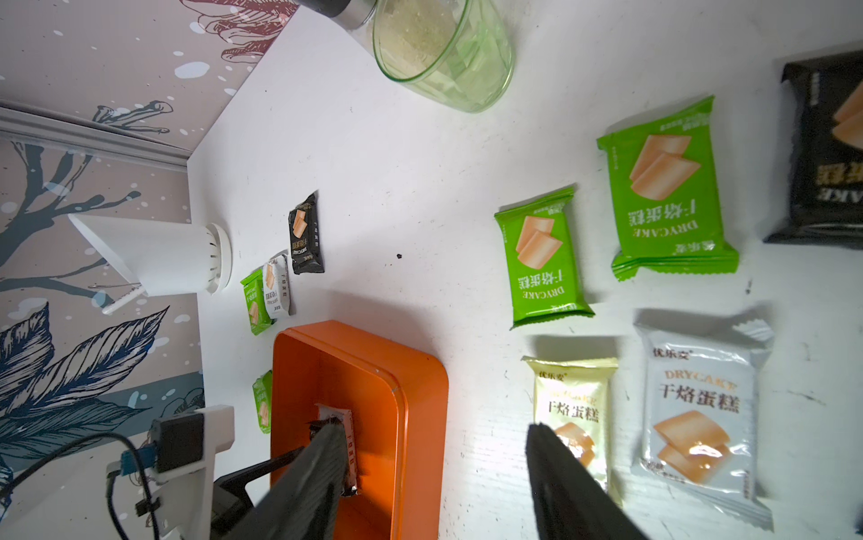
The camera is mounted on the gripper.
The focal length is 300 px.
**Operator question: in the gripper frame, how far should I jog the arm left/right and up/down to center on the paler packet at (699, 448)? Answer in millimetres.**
Right: 133 millimetres / down: 54 millimetres.

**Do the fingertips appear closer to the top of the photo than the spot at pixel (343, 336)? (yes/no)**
No.

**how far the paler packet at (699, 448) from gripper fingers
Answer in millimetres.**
148 millimetres.

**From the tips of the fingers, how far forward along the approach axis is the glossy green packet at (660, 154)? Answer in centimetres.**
10.5 centimetres.

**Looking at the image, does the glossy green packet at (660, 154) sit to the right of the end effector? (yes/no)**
Yes.

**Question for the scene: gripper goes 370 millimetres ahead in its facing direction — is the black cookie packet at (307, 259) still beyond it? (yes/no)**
No.

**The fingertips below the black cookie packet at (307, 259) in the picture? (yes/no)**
Yes.

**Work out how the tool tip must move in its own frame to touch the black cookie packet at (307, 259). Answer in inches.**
Left: 6.0 inches / down: 2.6 inches / forward: 10.5 inches.

